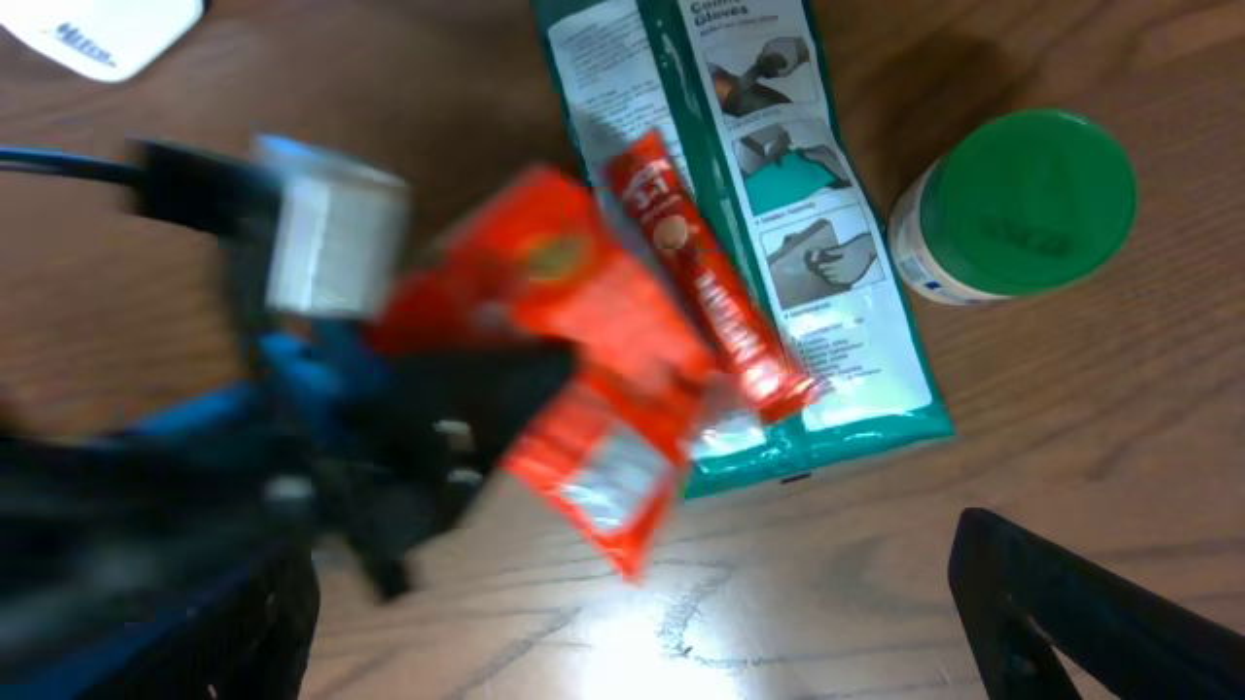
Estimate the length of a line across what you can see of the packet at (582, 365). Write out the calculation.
Real span ≈ 14.0 cm
Opposite edges: (447, 238), (686, 462)
Span in the image = √((686 - 447)² + (462 - 238)²) = 328 px
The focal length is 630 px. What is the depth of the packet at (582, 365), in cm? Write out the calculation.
Distance from the camera = focal length × real span / span in the image = 630 × 14.0 / 328 = 26.9 cm
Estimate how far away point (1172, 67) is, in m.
0.29
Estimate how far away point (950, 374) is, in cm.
30.7
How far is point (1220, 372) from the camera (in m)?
0.29
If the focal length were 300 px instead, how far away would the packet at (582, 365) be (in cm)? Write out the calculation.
Distance from the camera = focal length × real span / span in the image = 300 × 14.0 / 328 = 12.8 cm
